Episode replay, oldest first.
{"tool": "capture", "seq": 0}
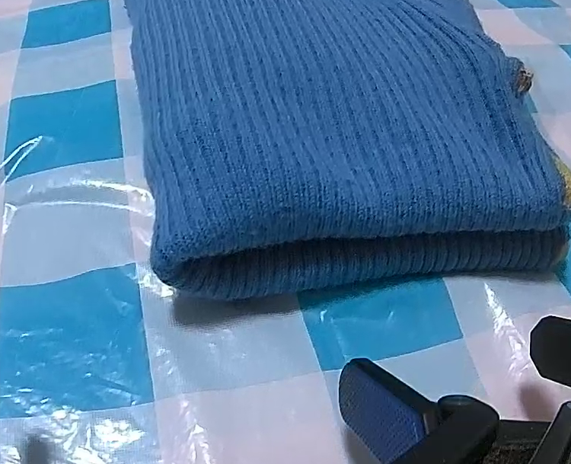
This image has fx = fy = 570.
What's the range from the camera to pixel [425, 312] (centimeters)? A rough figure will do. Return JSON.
{"value_cm": 20}

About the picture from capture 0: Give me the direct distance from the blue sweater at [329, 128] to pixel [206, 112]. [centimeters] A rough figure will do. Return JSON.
{"value_cm": 4}

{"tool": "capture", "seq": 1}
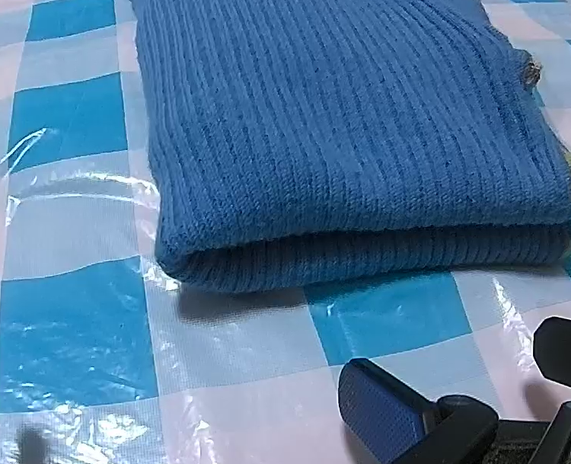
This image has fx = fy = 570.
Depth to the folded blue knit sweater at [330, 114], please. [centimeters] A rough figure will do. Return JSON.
{"value_cm": 20}

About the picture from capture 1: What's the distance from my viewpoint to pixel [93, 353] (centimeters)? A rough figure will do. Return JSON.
{"value_cm": 18}

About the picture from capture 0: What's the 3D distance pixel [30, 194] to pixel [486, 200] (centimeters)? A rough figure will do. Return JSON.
{"value_cm": 18}

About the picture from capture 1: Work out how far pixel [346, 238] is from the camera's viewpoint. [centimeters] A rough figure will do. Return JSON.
{"value_cm": 19}

